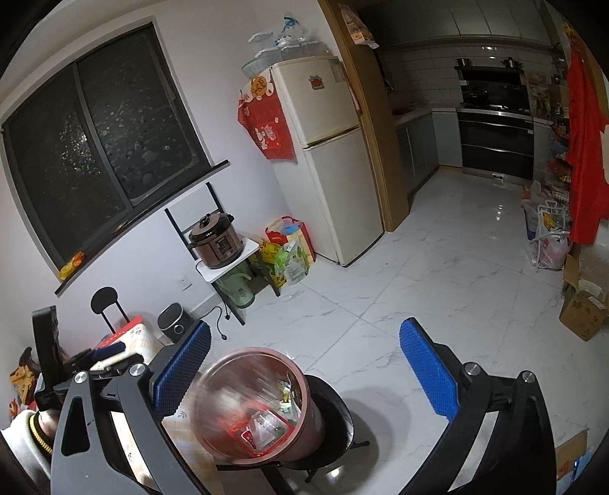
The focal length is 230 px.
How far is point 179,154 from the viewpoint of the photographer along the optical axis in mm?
1402

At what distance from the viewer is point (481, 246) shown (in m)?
1.305

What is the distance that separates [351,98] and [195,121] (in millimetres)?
1026

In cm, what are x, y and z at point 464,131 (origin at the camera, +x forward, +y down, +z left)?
(184.5, -132.0, -174.9)

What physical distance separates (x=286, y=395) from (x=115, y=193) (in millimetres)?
1573

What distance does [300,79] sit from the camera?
3.179ft

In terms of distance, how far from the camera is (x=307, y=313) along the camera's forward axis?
55.83 inches

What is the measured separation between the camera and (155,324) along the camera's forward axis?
4.795 feet

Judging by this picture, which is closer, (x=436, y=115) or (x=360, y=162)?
(x=360, y=162)

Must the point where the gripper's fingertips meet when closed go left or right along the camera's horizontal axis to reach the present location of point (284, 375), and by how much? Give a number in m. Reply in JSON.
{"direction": "left", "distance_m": 0.042}

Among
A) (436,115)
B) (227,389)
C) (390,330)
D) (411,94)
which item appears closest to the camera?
(227,389)

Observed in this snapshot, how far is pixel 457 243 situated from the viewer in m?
1.420

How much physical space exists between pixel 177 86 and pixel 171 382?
5.822ft

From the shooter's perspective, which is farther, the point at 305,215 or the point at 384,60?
the point at 384,60

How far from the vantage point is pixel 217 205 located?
1.545 m

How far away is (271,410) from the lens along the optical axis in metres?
0.462

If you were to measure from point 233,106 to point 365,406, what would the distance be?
1.945 metres

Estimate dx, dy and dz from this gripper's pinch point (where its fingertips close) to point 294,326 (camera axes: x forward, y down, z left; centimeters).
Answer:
(123.8, 40.1, 5.2)

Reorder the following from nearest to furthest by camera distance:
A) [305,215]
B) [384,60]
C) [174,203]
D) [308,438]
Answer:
[308,438]
[174,203]
[305,215]
[384,60]

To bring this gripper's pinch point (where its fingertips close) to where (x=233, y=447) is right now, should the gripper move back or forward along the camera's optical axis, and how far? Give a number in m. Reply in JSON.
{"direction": "forward", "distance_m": 0.212}

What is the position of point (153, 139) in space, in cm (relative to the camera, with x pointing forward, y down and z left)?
(124.3, -79.0, 103.6)

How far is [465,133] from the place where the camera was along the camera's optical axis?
72.46 inches

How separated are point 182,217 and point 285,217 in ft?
2.698

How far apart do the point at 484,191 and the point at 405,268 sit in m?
1.419

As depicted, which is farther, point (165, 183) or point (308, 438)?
point (165, 183)

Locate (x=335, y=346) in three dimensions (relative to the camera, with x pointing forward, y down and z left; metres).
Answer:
(1.169, 0.493, -0.173)

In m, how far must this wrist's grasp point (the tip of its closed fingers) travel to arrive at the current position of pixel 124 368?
0.218
